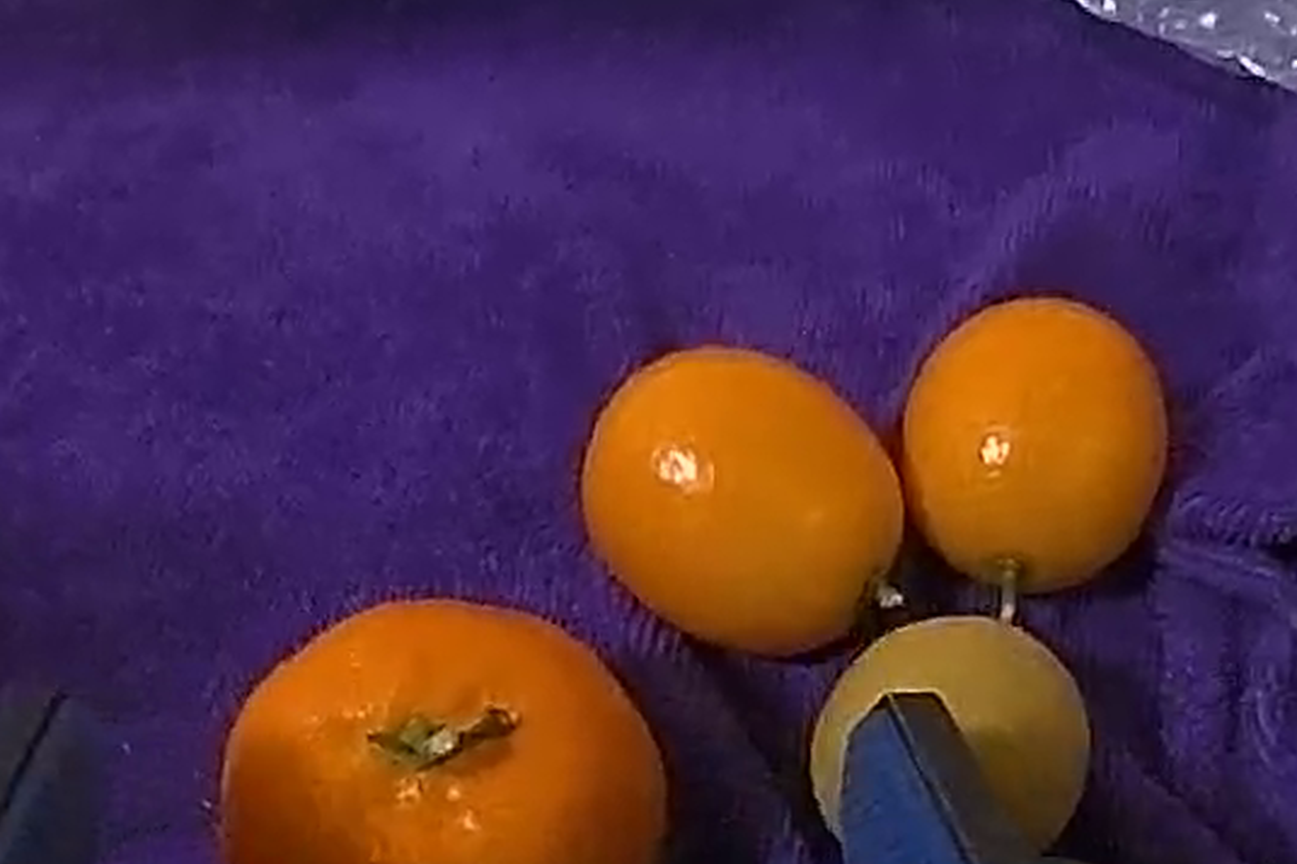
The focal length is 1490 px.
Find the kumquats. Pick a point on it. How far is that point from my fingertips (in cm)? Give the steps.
Where the fingertips would meet: pixel (484, 746), depth: about 12.9 cm
Kumquats: pixel (736, 492), depth: about 15.5 cm
Ahead = object depth - fingertip depth = 15.5 - 12.9 = 2.6 cm
Right of the fingertips: about 2.7 cm
Down from the fingertips: about -2.0 cm
Distance = sqrt(ahead^2 + right^2 + down^2) = sqrt(2.6^2 + 2.7^2 + (-2.0)^2) = 4.2 cm
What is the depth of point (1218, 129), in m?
0.189
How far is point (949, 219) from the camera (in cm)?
21.1
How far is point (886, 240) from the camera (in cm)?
21.1
